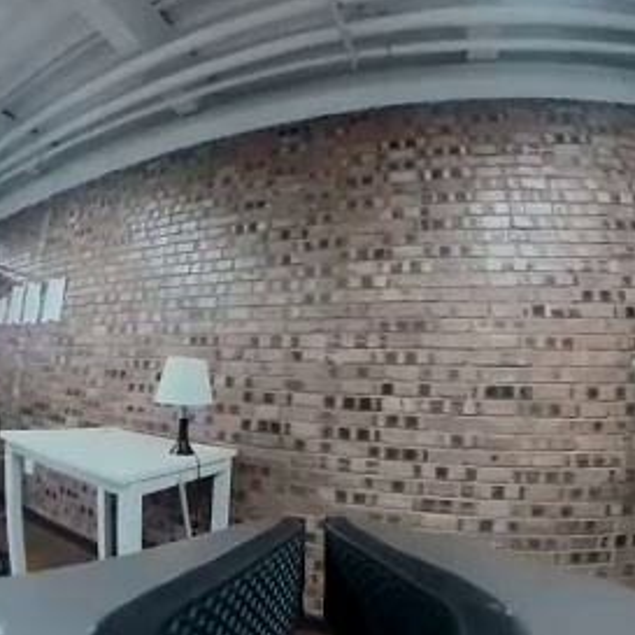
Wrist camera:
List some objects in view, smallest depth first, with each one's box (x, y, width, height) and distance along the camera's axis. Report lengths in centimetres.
- white table: [0, 428, 235, 147], 100.4 cm
- white table lamp: [154, 356, 58, 100], 124.1 cm
- white paper sheet: [42, 277, 23, 46], 205.8 cm

